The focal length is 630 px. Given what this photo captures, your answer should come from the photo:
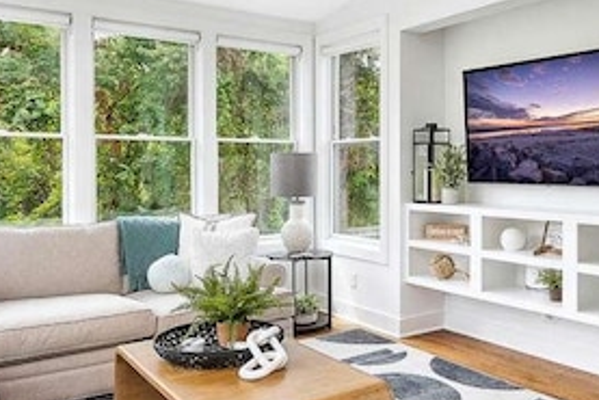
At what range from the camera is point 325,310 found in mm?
5383

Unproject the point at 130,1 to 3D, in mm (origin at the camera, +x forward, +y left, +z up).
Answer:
(5053, 1181, 1450)

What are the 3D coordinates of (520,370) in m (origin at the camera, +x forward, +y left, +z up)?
(3.69, -1.37, -1.06)

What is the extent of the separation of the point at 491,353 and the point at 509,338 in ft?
0.75

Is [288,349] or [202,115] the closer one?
[288,349]

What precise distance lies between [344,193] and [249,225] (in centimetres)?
123

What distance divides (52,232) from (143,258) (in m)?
0.56

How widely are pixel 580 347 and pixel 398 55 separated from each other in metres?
2.46

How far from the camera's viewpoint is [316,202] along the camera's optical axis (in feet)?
18.7

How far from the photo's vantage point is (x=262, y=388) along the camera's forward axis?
7.75 feet

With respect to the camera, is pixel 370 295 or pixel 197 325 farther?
pixel 370 295

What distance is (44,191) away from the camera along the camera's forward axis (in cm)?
482

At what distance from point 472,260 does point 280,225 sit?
2034 millimetres

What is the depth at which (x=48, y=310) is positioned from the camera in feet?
12.3

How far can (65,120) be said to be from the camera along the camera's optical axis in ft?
16.0

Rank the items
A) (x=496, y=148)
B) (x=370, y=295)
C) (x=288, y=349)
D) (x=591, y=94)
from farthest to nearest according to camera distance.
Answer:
(x=370, y=295), (x=496, y=148), (x=591, y=94), (x=288, y=349)

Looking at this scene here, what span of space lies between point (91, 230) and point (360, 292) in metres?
2.06

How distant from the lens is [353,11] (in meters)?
5.28

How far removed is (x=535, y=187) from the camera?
4.04 metres

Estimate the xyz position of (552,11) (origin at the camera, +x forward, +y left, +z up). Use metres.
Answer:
(3.94, -1.65, 1.23)

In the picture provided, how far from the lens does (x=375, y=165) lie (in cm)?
517

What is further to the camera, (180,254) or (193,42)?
(193,42)

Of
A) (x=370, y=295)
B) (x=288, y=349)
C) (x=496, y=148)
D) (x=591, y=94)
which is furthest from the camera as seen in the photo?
(x=370, y=295)
